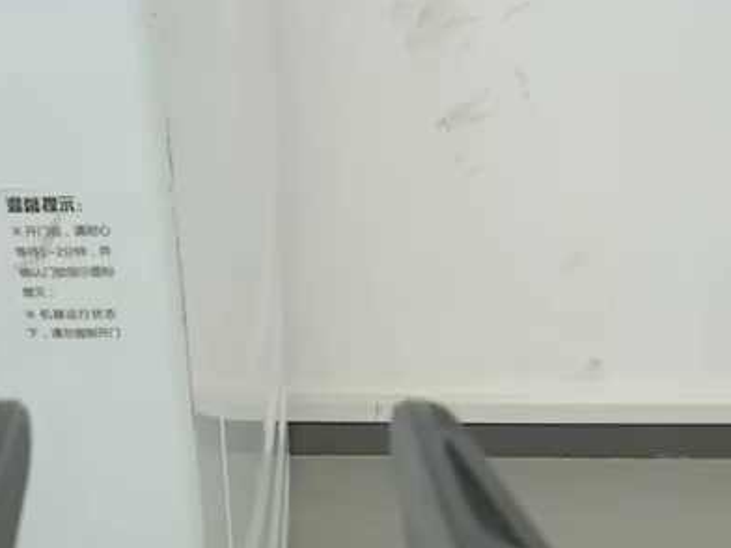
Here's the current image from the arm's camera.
depth of the point at (x=314, y=189)
Answer:
Around 35.6 in
which one closer to camera, the point at (x=584, y=399) or the point at (x=49, y=204)?
Answer:
The point at (x=49, y=204)
What is the distance between the camera and the point at (x=586, y=506)?
Answer:
Around 37.1 in
What is the depth value of the point at (x=373, y=246)?
Answer:
Around 36.5 in
